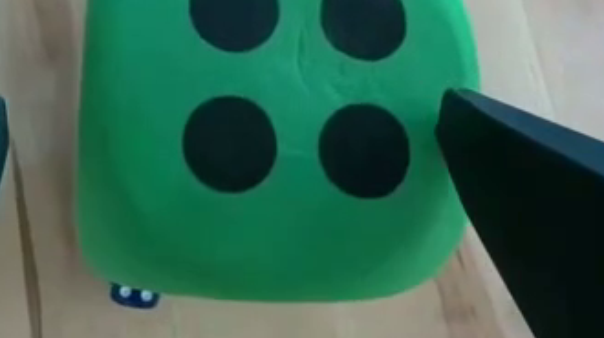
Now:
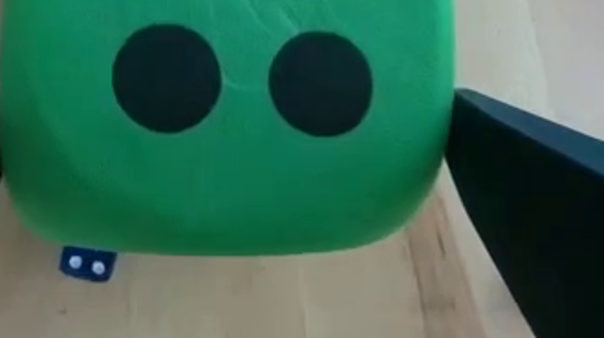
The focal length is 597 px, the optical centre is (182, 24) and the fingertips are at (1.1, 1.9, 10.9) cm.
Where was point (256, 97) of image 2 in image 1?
[307, 163]
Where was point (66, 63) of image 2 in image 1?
[141, 128]
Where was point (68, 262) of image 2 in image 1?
[118, 291]
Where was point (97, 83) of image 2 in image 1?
[169, 146]
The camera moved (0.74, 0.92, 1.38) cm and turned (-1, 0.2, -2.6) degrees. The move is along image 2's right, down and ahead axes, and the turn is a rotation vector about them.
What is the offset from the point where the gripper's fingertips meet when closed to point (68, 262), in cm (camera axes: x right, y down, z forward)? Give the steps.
Same point in image 1: (118, 291)
Lens distortion: small
Without the rotation = (118, 291) rotated by (1, -0.2, 2.6) degrees = (105, 276)
Parallax in x = 105 - 68 = 37 px
Pixels from centre = 105 - 182 = -77 px
Depth = (focal length · move right - pixels from centre · move ahead) / parallax = (597 · 0.74 - (-77) · 1.38) / 37 = (441.78 - (-106.26)) / 37 = 548.04 / 37 = 14.8 cm
Right of the camera = (x - centre x) · depth / focal length = (68 - 182) · 14.8 / 597 = -2.8 cm
Down from the camera = (y - centre y) · depth / focal length = (262 - 24) · 14.8 / 597 = 5.9 cm
From the fingertips = (right, down, depth) - fingertips = (-2.8, 5.9, 14.8) - (1.1, 1.9, 10.9) = (-3.9, 4.0, 3.9) cm
Would closing now pinch that exact spot? no
